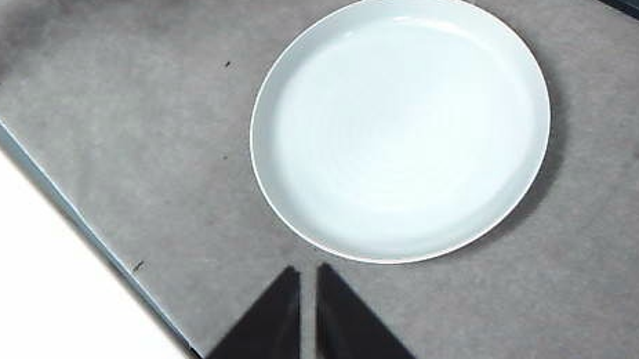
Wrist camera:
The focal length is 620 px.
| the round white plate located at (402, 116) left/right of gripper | Right. |
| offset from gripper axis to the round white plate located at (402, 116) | Right: 0.062 meters, down: 0.061 meters. |
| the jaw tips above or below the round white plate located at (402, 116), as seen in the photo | Below. |
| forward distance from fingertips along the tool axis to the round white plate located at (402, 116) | 0.273 meters. |
